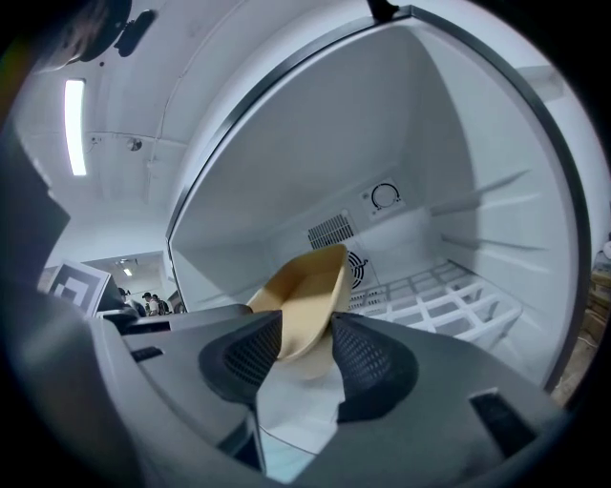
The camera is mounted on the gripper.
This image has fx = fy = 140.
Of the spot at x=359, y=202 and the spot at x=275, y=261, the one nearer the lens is the spot at x=359, y=202.
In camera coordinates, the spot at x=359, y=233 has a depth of 10 inches.
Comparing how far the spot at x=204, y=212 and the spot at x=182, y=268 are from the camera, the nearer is the spot at x=204, y=212.
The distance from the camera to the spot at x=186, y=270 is 8 inches.
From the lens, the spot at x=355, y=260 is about 10 inches away.
